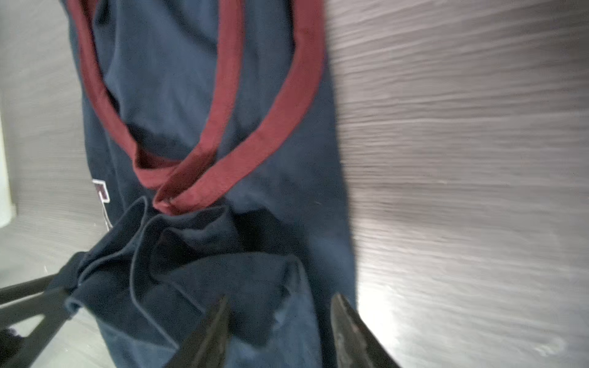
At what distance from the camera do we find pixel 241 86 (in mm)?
139

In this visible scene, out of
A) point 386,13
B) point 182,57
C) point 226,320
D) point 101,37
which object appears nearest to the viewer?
point 226,320

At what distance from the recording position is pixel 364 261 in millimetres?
132

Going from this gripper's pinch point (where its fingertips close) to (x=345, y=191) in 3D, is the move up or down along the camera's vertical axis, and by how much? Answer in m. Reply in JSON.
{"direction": "up", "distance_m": 0.046}

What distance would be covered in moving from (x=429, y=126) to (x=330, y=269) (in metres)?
0.10

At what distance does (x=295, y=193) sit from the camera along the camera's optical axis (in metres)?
0.14

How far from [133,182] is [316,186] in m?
0.17

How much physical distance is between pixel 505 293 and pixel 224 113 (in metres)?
0.19

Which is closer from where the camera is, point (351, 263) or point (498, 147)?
point (498, 147)

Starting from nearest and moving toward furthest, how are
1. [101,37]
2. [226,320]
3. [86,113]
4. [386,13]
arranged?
[226,320] < [386,13] < [101,37] < [86,113]

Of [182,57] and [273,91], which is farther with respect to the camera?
[182,57]

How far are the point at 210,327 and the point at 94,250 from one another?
0.15m

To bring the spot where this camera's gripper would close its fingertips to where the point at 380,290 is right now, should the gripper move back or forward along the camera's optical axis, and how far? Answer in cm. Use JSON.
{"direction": "forward", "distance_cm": 3.6}

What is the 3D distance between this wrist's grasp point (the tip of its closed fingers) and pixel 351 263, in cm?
5.9

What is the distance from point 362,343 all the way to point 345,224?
2.83 inches

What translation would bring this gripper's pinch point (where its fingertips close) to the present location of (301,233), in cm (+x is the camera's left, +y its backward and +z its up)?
(-1.1, -4.5, 1.9)

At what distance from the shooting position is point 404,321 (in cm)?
12.7

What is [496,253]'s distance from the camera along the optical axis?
10.6cm

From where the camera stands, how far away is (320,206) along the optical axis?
0.13 m

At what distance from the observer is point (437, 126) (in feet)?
0.36

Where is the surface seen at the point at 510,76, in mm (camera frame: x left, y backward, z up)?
(-104, -96, 47)

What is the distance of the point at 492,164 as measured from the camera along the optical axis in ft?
0.33

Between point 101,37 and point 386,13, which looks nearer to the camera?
point 386,13

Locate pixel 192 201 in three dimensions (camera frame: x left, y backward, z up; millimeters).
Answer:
(71, -156, -13)

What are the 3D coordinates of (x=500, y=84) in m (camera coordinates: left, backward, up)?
(-0.102, -0.097, 0.044)

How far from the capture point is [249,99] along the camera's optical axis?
139mm

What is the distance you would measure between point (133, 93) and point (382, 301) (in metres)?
0.24
